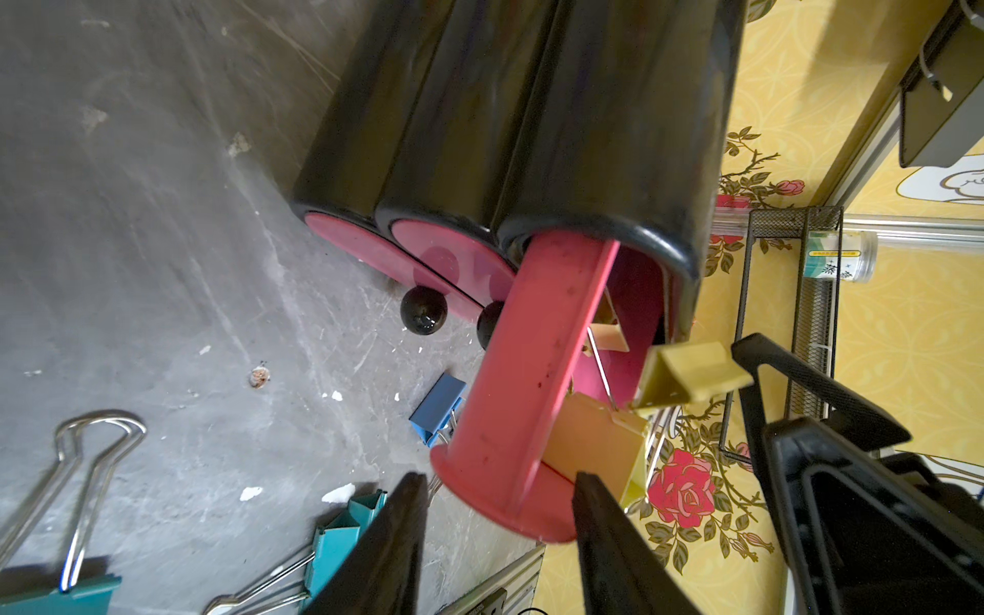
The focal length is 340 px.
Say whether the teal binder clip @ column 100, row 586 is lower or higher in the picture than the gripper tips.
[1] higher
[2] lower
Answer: 2
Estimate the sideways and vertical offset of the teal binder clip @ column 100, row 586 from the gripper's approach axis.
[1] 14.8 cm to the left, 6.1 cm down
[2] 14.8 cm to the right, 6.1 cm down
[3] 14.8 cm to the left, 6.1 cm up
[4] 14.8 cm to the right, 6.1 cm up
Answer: 1
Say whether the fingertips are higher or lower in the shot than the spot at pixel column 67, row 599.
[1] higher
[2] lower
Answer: 1
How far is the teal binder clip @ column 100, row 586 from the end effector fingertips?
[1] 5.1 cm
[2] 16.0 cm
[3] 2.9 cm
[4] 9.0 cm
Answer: 2
